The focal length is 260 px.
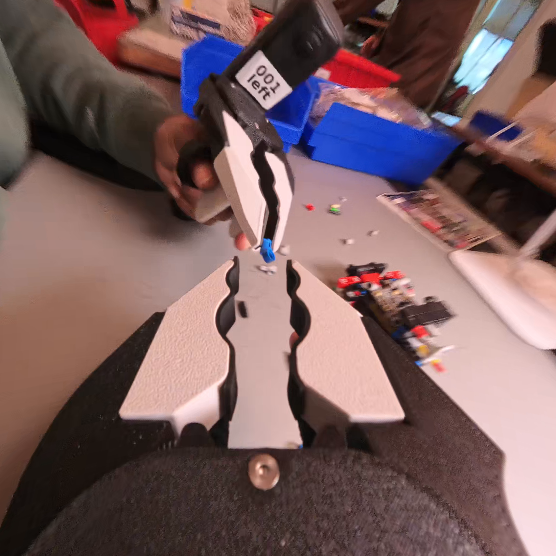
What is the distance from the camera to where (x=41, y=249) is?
20.8 centimetres

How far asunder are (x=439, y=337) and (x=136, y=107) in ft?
1.244

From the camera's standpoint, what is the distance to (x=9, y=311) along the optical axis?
16.8cm

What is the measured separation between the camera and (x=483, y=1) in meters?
4.382

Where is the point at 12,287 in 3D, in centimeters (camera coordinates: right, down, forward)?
(-19.1, 0.7, 18.0)

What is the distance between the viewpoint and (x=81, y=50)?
262 mm

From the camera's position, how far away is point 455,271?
1.268 feet

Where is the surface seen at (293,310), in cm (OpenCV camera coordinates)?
(0.6, 1.3, 10.9)

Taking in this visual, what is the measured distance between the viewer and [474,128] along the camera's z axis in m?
2.041

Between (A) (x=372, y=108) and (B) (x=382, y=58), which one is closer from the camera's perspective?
(A) (x=372, y=108)

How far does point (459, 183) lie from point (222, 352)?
410.9 cm

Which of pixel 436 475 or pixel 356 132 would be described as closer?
pixel 436 475

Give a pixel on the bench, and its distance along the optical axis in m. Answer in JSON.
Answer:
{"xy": [86, 277], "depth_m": 0.203}

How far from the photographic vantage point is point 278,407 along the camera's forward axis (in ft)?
0.586

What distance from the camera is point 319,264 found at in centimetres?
30.7

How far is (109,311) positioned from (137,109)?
0.652 ft

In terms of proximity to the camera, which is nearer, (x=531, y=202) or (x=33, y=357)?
(x=33, y=357)

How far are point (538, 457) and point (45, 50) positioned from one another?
553 millimetres
